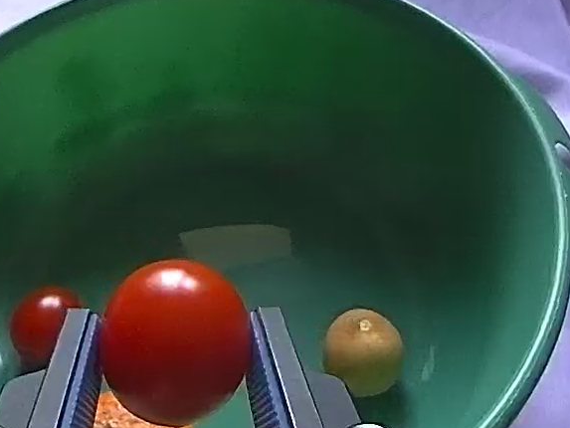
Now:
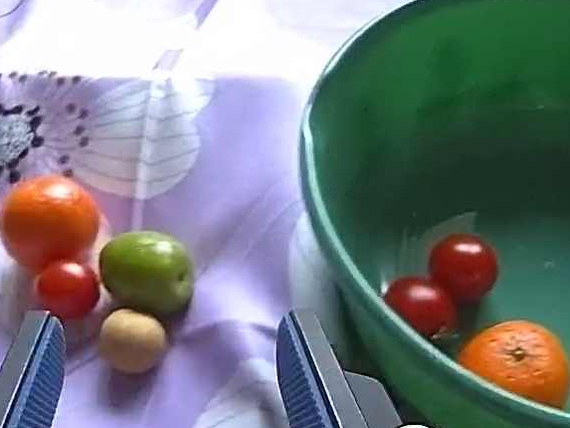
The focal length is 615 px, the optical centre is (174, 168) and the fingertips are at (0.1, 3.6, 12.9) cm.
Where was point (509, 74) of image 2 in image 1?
[165, 84]
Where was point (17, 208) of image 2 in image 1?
out of view
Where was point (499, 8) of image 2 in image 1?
[134, 12]
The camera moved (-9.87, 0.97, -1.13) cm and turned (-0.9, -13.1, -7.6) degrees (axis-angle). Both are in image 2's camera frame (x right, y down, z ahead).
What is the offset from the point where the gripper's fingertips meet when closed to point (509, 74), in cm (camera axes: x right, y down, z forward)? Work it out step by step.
In image 1: (165, 84)
Lens distortion: too large to triangulate
Depth ≈ 25.8 cm
Right of the camera ≈ 15.9 cm
Down from the camera ≈ -4.4 cm
From the fingertips = (right, down, depth) - fingertips = (15.9, -4.4, 25.8) - (0.1, 3.6, 12.9) = (15.8, -8.0, 12.9) cm
Would closing now pinch that exact spot? no
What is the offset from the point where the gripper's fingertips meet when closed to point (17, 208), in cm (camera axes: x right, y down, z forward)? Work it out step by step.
In image 1: out of view, so can't triangulate
Depth ≈ 26.5 cm
Right of the camera ≈ -7.0 cm
Down from the camera ≈ 1.8 cm
From the fingertips = (right, down, depth) - fingertips = (-7.0, 1.8, 26.5) - (0.1, 3.6, 12.9) = (-7.1, -1.8, 13.6) cm
Would closing now pinch that exact spot? no
